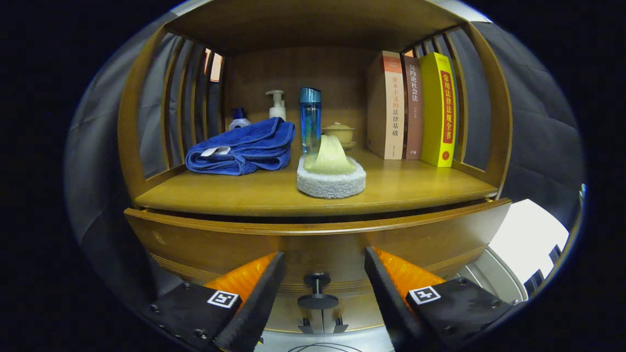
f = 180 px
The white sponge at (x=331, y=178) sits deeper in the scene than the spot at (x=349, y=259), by 47 mm.
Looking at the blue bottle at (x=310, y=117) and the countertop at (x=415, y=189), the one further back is the blue bottle.
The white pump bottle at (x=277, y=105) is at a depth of 458 mm.
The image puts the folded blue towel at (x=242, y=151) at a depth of 274 mm.
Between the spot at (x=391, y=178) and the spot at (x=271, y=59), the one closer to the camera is the spot at (x=391, y=178).
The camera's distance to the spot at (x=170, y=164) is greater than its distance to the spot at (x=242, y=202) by 91 mm.
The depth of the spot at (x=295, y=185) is 226 mm.
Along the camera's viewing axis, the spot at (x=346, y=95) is 475 mm out.
